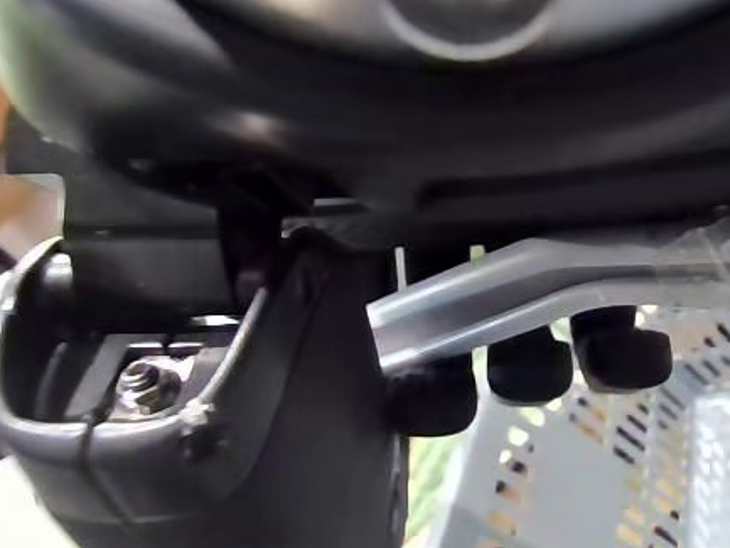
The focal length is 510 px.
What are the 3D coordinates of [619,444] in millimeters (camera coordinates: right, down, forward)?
(142, 95, 267)

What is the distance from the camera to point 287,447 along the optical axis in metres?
0.065

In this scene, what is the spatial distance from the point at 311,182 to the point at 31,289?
37 millimetres

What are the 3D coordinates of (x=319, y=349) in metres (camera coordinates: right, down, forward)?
(-0.006, 0.011, 0.072)

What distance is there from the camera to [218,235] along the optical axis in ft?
0.201

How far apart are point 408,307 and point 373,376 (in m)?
0.014

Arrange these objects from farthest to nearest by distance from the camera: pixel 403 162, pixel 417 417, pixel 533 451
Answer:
1. pixel 533 451
2. pixel 417 417
3. pixel 403 162

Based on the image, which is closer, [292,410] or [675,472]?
[292,410]

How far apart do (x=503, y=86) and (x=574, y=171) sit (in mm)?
15

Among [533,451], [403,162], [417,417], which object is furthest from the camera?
[533,451]

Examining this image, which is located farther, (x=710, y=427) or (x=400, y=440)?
(x=710, y=427)

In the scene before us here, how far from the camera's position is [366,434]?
8.5 centimetres

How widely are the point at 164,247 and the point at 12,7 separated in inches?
1.03

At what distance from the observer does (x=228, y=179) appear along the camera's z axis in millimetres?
64

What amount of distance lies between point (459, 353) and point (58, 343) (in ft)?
0.209

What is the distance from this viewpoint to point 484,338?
92mm

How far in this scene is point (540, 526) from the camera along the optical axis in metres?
0.224

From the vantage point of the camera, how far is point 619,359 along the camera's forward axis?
0.114 m

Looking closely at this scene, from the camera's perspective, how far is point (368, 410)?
86 millimetres

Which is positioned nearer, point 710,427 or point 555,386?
point 555,386

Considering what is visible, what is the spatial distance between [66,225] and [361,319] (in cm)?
4.2

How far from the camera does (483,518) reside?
0.209 metres

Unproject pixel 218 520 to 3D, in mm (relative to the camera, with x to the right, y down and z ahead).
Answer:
(-17, 28, 59)
